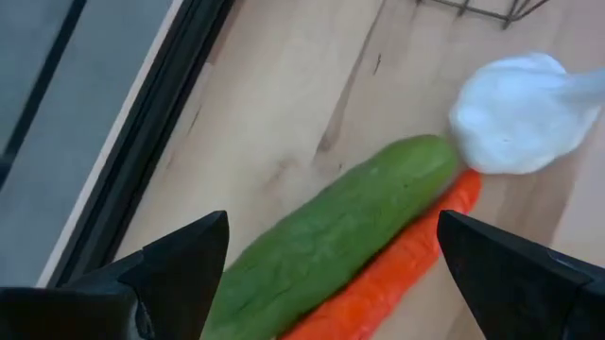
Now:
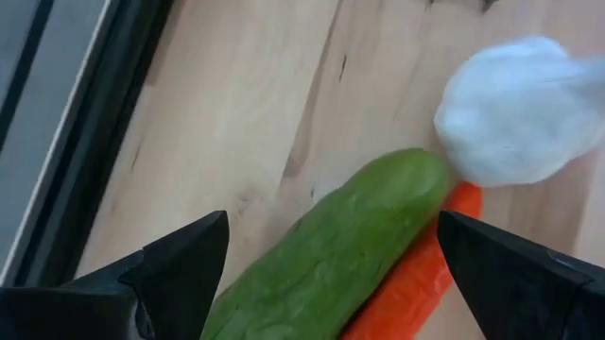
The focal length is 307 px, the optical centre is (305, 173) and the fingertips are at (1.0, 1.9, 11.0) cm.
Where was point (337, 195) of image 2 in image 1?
[362, 166]
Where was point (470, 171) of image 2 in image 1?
[474, 158]
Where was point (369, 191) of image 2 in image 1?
[389, 164]
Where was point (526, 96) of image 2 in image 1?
[523, 101]
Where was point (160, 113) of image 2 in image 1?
[217, 88]
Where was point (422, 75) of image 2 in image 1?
[444, 76]
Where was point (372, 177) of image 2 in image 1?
[392, 155]
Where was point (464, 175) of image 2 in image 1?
[468, 161]
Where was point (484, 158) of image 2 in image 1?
[486, 148]
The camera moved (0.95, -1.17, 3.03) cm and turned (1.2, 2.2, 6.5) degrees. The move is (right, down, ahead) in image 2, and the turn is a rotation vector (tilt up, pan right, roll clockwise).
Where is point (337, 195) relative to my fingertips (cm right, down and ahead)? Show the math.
Same point in image 1: (362, 166)
Lens distortion: small
Without the rotation = (362, 166) rotated by (-1.2, -2.2, -6.5) degrees = (349, 167)
Shift in y = 167 - 195 = -28 px
Pixels from centre = 167 - 173 = -6 px
Depth = (focal length * move down - pixels from centre * move ahead) / shift = (307 * (-1.17) - (-6) * 3.03) / (-28) = (-359.19 - (-18.18)) / (-28) = -341.01 / (-28) = 12.2 cm
Right of the camera = (x - centre x) * depth / focal length = (337 - 305) * 12.2 / 307 = 1.3 cm
Down from the camera = (y - centre y) * depth / focal length = (195 - 173) * 12.2 / 307 = 0.9 cm
Offset = (right, down, depth) - fingertips = (1.3, 0.9, 12.2) - (1.0, 1.9, 11.0) = (0.3, -1.0, 1.2) cm
Would the fingertips close on that exact spot? no
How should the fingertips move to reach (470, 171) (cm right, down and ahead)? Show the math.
Same point in image 1: (474, 158)
Lens distortion: small
Without the rotation = (474, 158) rotated by (-1.2, -2.2, -6.5) degrees = (456, 147)
Shift in y = 147 - 171 = -24 px
Pixels from centre = 147 - 173 = -26 px
Depth = (focal length * move down - pixels from centre * move ahead) / shift = (307 * (-1.17) - (-26) * 3.03) / (-24) = (-359.19 - (-78.78)) / (-24) = -280.41 / (-24) = 11.7 cm
Right of the camera = (x - centre x) * depth / focal length = (470 - 305) * 11.7 / 307 = 6.3 cm
Down from the camera = (y - centre y) * depth / focal length = (171 - 173) * 11.7 / 307 = -0.1 cm
Offset = (right, down, depth) - fingertips = (6.3, -0.1, 11.7) - (1.0, 1.9, 11.0) = (5.3, -2.0, 0.7) cm
Would the fingertips close on that exact spot? no
